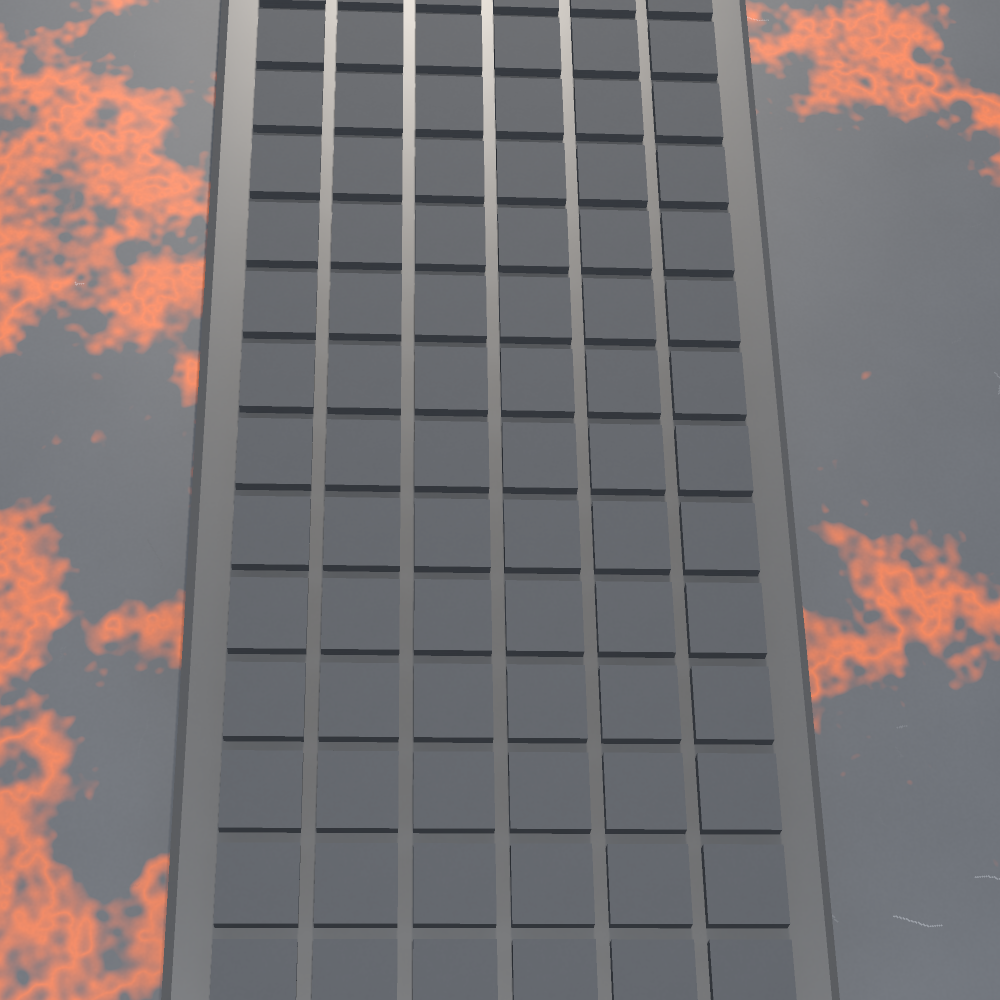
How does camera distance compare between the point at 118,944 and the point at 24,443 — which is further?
the point at 24,443

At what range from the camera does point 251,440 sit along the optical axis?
1.427 feet

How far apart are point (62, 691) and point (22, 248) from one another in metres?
0.113

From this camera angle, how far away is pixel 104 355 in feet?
1.516

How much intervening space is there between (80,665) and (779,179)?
206 millimetres

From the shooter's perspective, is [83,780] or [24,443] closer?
[83,780]

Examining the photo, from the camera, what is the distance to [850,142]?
50.4 cm

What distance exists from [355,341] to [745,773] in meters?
0.130

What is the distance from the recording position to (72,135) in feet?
1.608

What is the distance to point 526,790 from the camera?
1.319 ft

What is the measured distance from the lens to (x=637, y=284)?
0.460m

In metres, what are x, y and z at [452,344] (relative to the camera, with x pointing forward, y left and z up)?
(0.453, 0.011, 0.035)

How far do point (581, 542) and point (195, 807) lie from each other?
0.098 m

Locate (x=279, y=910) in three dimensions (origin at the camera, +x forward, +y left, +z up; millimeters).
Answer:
(388, 42, -79)

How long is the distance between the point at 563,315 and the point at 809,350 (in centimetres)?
6.2

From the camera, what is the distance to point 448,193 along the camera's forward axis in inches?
18.44

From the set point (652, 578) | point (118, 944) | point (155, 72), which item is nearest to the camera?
point (118, 944)

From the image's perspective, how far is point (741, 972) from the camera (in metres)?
0.388

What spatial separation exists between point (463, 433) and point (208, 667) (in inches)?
2.96

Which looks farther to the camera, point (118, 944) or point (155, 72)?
point (155, 72)

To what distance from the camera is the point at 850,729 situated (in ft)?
1.414

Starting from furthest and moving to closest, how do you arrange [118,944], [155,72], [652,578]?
1. [155,72]
2. [652,578]
3. [118,944]

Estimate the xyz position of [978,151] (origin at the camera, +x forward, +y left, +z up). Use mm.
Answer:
(505, -119, 87)
